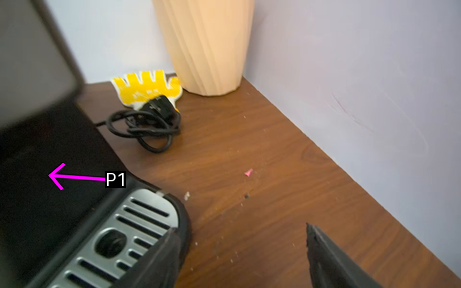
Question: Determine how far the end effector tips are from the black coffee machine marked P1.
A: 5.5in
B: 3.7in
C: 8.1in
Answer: A

